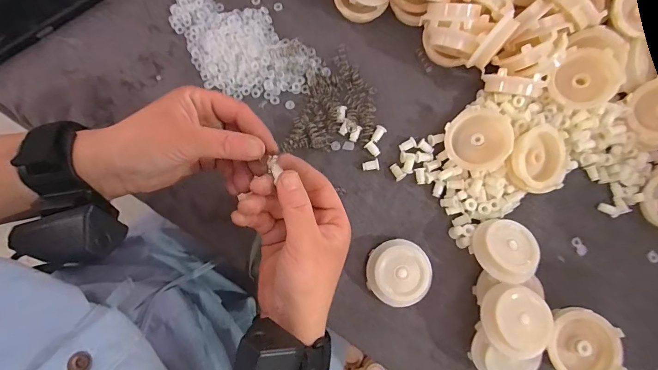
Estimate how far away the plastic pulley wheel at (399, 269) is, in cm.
32.4
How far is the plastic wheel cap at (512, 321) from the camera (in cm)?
29.1
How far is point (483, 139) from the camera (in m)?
0.330
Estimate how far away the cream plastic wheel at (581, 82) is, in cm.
33.3
